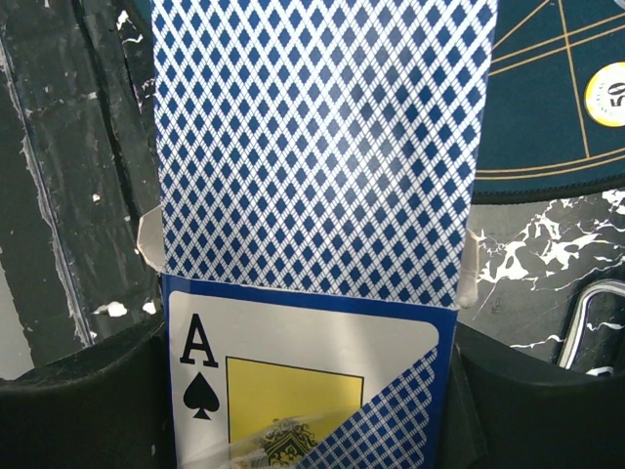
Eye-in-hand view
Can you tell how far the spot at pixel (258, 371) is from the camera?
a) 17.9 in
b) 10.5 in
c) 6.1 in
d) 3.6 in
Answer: d
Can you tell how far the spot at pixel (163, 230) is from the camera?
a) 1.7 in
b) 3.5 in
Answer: b
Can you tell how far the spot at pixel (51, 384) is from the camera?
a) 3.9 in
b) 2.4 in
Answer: b
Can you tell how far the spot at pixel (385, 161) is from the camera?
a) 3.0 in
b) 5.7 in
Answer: a
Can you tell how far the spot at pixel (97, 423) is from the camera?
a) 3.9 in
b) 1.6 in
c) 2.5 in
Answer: c
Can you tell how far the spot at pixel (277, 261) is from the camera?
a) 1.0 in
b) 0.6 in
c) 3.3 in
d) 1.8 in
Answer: c
